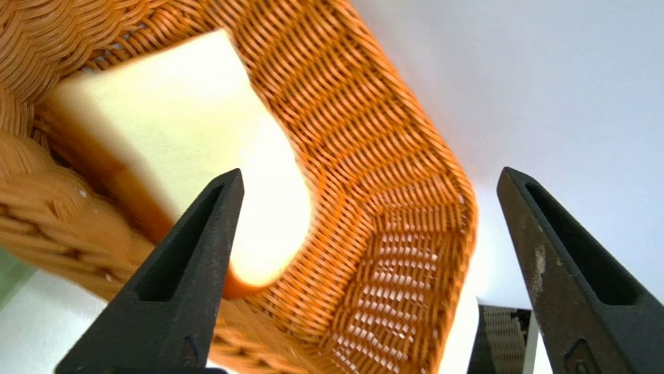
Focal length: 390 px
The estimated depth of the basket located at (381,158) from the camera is twenty-nine centimetres.
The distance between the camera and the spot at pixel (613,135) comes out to twenty-four centimetres.
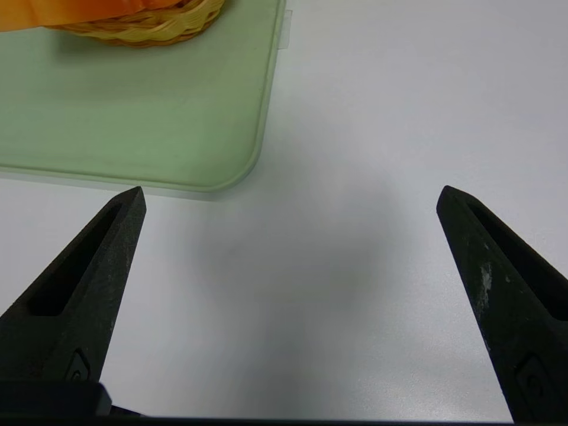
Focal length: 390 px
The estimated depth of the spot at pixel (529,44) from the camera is twenty-four centimetres.
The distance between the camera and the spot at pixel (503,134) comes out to twenty-three centimetres.
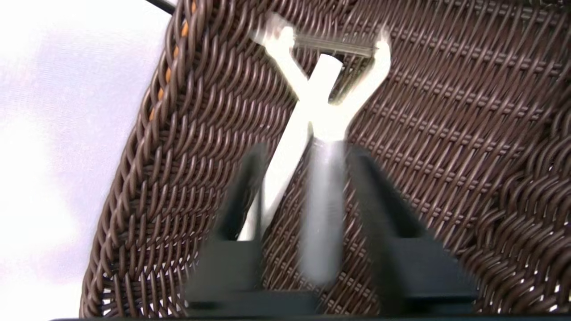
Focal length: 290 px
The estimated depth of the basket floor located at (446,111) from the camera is sixteen centimetres.
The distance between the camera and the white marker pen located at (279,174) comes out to nineteen centimetres.
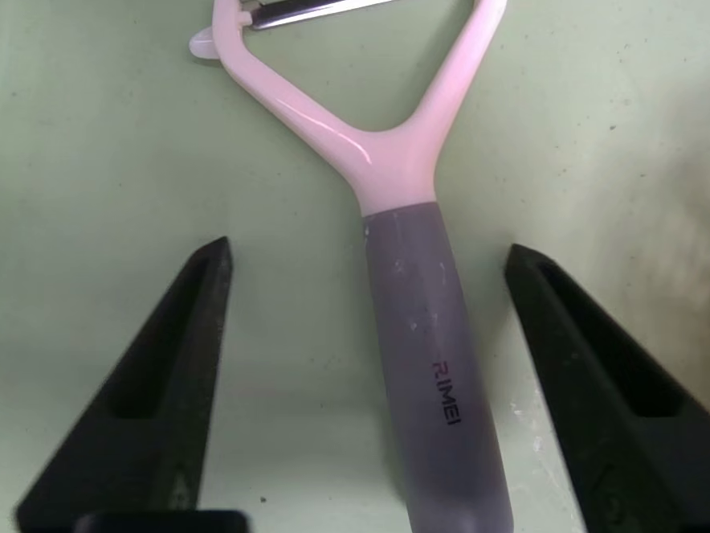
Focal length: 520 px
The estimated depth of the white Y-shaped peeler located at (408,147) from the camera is eleven centimetres.
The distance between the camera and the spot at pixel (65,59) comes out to twelve centimetres.
